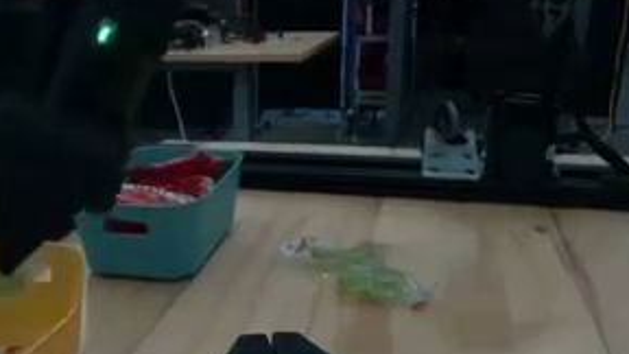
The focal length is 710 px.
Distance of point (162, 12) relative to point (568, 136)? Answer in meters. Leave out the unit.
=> 0.46
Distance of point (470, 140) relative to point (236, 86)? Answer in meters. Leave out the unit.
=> 2.08
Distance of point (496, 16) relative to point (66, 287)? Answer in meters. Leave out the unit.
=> 0.40
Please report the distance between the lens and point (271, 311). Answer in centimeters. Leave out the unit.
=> 44
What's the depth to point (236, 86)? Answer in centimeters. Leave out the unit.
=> 273
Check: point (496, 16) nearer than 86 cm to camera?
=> yep
